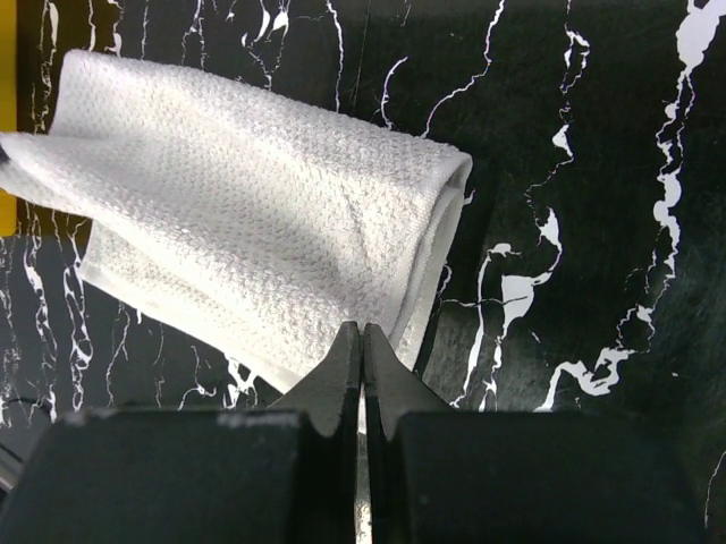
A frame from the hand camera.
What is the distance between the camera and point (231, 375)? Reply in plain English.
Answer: From where the picture was taken, point (231, 375) is about 26.2 cm away.
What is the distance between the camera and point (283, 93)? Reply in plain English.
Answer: From where the picture was taken, point (283, 93) is about 22.2 cm away.
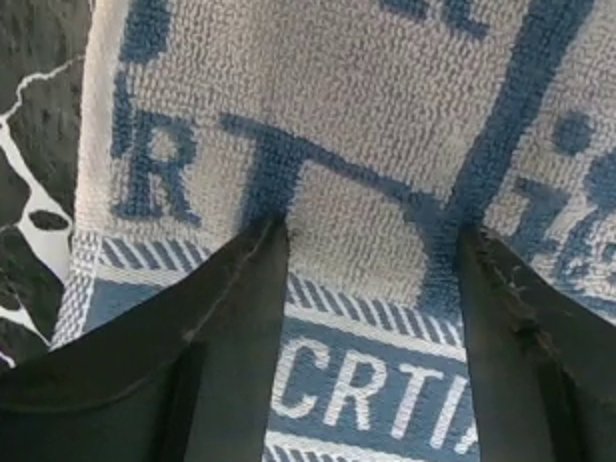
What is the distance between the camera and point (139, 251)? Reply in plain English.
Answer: From where the picture was taken, point (139, 251) is about 15.2 cm away.
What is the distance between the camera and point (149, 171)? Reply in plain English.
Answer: From where the picture was taken, point (149, 171) is about 14.4 cm away.
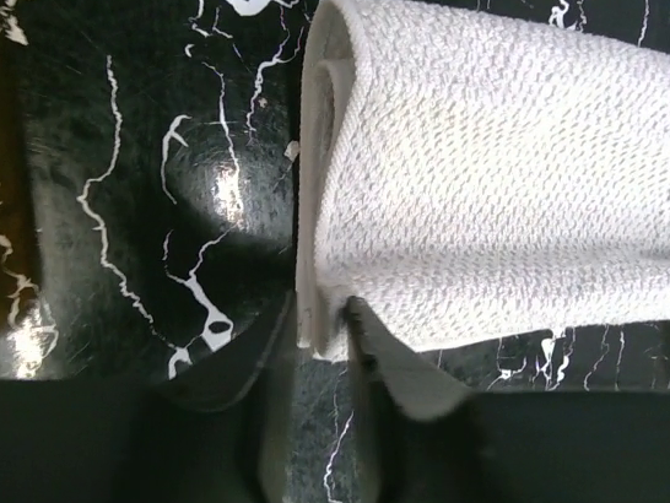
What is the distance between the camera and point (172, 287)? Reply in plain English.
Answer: From where the picture was taken, point (172, 287) is about 15.6 cm away.
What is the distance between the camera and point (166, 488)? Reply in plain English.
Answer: From where the picture was taken, point (166, 488) is about 5.3 cm away.
